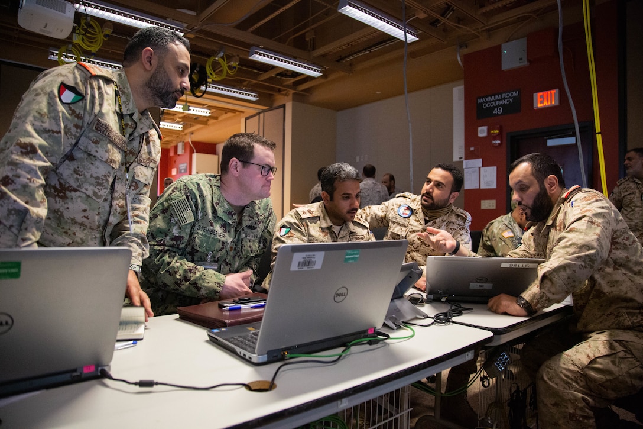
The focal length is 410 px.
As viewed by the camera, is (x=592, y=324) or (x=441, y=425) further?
(x=441, y=425)

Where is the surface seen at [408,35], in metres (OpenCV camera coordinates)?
(1.03, -2.13, 4.82)

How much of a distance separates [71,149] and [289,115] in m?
6.80

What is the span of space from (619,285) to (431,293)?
2.41ft

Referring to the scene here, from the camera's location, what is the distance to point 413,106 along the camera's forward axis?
22.3 ft

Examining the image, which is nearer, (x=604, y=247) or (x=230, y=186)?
(x=604, y=247)

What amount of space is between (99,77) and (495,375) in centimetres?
175

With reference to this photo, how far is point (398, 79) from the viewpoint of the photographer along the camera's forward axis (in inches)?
248

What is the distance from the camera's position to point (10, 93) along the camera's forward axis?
547 centimetres

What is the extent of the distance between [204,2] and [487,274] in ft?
17.1

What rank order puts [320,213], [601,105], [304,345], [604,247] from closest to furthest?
[304,345] → [604,247] → [320,213] → [601,105]

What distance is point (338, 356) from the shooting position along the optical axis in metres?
1.04

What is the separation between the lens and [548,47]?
428cm

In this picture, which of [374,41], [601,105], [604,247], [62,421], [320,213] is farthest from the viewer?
[374,41]

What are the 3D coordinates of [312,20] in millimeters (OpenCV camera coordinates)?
(-137, -3097, 6473)

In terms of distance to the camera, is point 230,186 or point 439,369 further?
point 230,186

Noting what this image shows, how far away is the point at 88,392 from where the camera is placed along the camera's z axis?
80cm

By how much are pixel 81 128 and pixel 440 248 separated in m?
1.65

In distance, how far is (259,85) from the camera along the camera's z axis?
7.90 m

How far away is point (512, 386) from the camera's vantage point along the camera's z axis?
72.8 inches

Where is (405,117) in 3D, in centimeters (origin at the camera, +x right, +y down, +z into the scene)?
(143, -165, 690)

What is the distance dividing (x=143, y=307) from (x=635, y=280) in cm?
186

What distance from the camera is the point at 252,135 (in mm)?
1986
